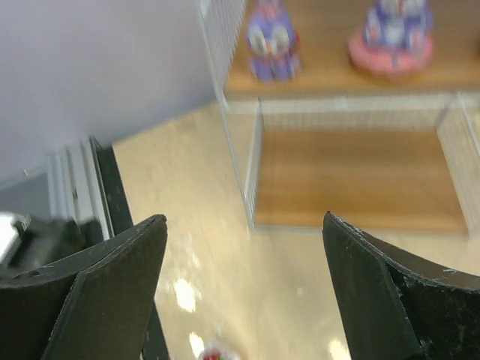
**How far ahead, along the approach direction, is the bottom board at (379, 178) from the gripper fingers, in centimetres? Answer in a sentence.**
The forward distance from the fingertips along the gripper's axis to the bottom board at (379, 178) is 22 cm.

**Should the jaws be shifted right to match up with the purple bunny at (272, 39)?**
Yes.

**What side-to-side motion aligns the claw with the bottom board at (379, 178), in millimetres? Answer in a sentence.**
The lateral shift required before the jaws line up with the bottom board at (379, 178) is 206 mm right.

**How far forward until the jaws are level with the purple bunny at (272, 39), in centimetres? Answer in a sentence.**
Depth-wise, along the approach, the purple bunny at (272, 39) lies in front of the fingers by 13 cm.

